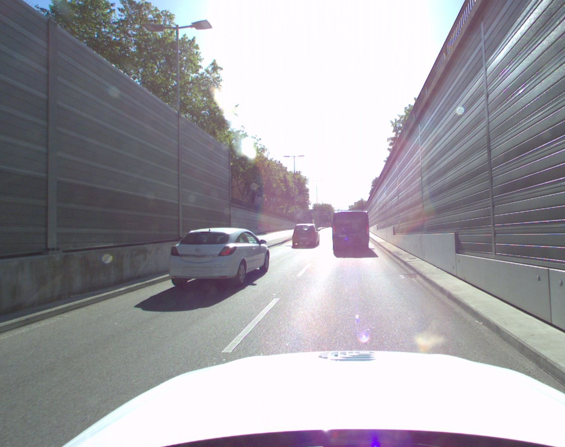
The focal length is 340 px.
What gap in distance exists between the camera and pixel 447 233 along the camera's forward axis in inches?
340

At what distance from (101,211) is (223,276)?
10.7 feet

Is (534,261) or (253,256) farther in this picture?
(253,256)

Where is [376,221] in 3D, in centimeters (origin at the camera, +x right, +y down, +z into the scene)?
(942, -24, 3268)

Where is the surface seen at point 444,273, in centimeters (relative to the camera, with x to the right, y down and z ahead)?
(435, 132, 857)

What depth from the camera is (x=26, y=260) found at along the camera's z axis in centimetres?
673

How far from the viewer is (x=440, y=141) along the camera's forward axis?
29.8 ft

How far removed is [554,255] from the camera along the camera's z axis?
3.89 metres

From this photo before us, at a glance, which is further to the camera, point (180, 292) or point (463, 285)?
point (180, 292)

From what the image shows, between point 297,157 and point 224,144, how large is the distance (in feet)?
72.3

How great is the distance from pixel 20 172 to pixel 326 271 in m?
7.58

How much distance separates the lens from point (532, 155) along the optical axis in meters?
4.30

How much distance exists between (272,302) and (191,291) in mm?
2291

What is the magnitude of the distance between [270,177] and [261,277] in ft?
198

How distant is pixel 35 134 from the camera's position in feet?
23.6

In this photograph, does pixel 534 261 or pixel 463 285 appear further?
pixel 463 285

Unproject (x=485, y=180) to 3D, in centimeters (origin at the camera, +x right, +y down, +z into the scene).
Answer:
(391, -81, 602)

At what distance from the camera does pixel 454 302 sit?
599 cm

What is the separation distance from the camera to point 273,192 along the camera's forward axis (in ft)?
257

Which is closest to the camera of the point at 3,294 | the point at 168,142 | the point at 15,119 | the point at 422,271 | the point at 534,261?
the point at 534,261

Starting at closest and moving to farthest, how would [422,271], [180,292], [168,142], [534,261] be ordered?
[534,261] → [180,292] → [422,271] → [168,142]

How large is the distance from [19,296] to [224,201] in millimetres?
10153

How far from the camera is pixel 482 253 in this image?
246 inches
